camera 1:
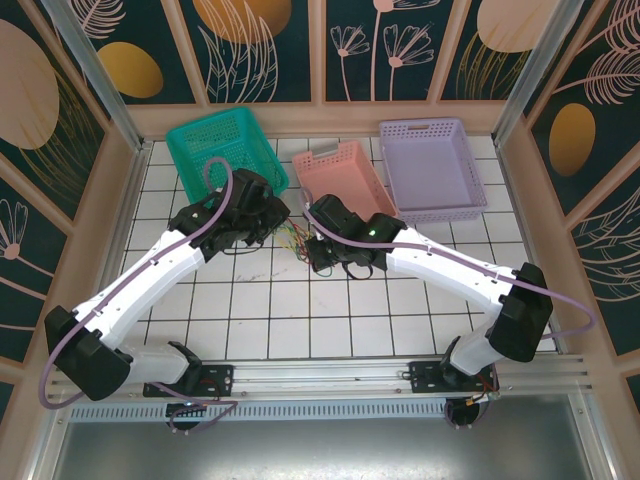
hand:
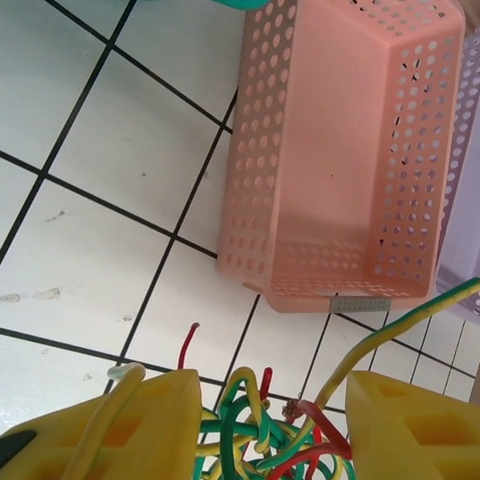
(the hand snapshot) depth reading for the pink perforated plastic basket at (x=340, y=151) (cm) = 41.1
